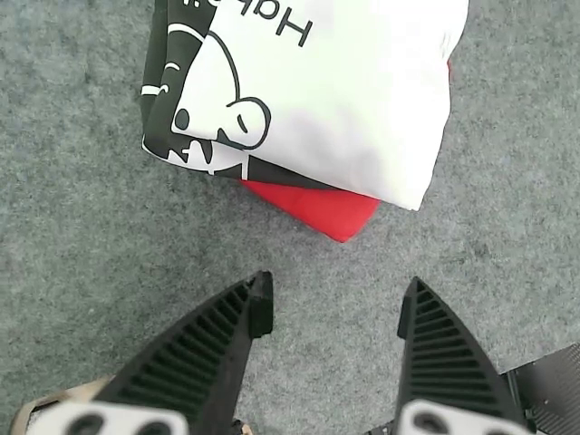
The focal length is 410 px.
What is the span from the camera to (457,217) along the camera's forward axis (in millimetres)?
313

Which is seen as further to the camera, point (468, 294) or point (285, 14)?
point (468, 294)

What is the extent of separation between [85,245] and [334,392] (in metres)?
0.191

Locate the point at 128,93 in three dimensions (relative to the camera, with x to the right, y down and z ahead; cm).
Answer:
(-9.7, -7.4, 25.3)

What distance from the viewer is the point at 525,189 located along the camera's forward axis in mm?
330

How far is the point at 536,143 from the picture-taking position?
1.092 feet

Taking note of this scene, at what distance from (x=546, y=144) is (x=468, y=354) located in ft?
1.002

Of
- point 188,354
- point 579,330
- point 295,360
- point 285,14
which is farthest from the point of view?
point 579,330

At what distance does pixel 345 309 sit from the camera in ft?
0.949

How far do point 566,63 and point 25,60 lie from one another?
400mm

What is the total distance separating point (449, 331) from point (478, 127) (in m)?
0.257

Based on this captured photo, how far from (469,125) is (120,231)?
0.263m

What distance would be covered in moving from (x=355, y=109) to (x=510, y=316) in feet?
0.745

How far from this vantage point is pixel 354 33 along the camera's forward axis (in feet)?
0.727

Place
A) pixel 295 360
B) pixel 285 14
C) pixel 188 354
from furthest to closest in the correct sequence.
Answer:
pixel 295 360 → pixel 285 14 → pixel 188 354

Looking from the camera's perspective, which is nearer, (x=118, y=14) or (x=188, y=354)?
(x=188, y=354)

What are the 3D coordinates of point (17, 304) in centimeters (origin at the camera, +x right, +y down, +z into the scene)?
(-15.5, 5.2, 23.7)

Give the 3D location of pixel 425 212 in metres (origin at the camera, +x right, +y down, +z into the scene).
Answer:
(0.103, -0.001, 0.306)

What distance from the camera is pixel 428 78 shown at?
0.714 ft

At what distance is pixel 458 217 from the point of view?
0.314 metres

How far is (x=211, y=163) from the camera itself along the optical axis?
23.3 cm

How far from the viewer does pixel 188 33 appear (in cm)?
22.9
